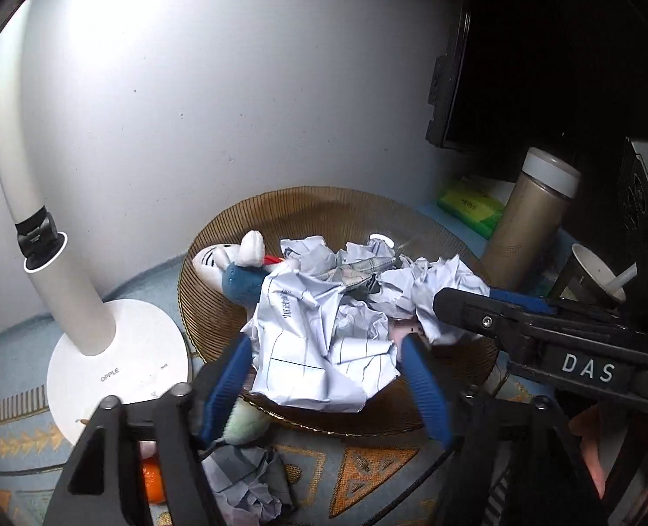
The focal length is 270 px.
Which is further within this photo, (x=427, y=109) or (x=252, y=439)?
(x=427, y=109)

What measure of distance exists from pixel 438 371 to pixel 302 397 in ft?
0.209

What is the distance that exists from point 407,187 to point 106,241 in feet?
1.459

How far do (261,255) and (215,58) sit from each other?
0.183 meters

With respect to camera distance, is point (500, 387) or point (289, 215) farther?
point (289, 215)

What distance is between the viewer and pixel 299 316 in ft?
0.468

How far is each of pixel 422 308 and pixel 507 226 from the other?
0.172 m

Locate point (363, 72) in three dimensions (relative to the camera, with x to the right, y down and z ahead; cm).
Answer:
(4.7, -22.7, 25.6)

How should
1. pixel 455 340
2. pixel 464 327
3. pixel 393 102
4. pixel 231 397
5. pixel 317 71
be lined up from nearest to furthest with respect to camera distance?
pixel 231 397 → pixel 464 327 → pixel 455 340 → pixel 317 71 → pixel 393 102

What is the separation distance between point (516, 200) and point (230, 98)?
30.3 cm

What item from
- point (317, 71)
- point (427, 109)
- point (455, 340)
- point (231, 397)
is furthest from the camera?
point (427, 109)

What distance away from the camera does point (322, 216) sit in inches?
12.91

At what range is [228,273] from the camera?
0.509 feet

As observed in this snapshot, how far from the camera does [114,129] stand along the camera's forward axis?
0.151 meters

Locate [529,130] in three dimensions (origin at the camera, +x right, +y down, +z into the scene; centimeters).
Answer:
(29.1, -19.0, 26.1)

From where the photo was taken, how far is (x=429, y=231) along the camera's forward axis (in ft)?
0.949

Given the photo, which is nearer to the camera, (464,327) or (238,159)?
(464,327)

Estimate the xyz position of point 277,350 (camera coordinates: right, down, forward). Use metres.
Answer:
(-0.024, 0.044, 0.130)

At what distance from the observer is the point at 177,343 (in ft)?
0.633

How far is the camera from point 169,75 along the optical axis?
6.03 inches

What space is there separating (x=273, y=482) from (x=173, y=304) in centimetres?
19.1

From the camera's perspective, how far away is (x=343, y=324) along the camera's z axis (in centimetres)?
17.4

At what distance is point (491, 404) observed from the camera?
0.062 m
